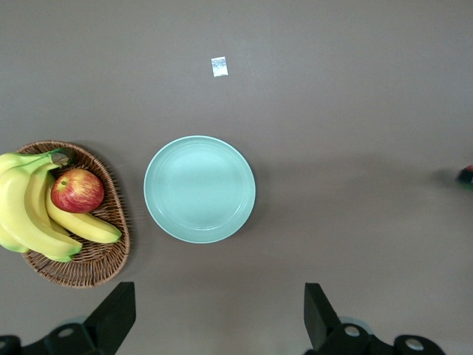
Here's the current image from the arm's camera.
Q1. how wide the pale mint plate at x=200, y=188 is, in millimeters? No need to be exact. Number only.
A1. 199

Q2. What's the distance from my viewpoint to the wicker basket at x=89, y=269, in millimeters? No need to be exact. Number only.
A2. 553

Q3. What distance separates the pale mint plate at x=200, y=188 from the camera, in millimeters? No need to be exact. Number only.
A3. 526

